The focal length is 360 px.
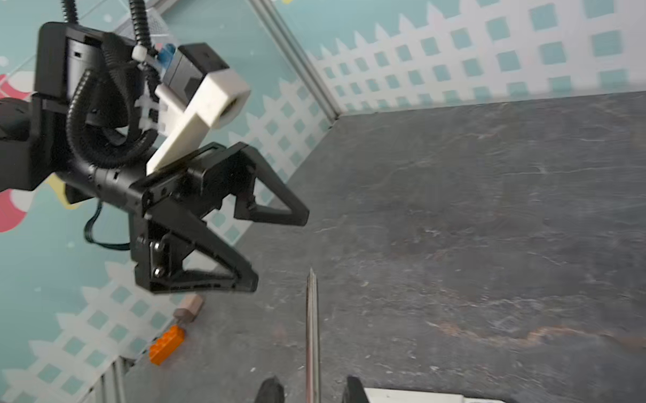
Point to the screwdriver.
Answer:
(312, 325)

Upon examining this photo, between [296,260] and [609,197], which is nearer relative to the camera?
[609,197]

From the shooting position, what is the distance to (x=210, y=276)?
24.5 cm

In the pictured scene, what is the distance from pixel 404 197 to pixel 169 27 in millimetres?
573

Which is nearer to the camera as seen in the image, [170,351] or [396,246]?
[396,246]

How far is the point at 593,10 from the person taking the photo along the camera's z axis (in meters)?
0.428

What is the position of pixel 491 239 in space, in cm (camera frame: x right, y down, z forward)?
(18.6, 3.9, 40.5)

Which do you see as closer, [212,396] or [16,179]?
[16,179]

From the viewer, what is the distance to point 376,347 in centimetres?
40.1

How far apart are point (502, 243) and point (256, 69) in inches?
25.88

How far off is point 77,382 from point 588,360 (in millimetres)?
858

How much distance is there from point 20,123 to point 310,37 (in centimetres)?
65.4

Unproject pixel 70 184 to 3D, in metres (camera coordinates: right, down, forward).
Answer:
(-0.212, -0.013, 0.296)

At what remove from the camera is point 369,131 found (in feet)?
2.433

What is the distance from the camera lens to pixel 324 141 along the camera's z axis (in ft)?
2.764

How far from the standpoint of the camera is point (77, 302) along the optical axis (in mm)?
699

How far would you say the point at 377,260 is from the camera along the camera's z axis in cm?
48.8

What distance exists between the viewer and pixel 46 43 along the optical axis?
253mm
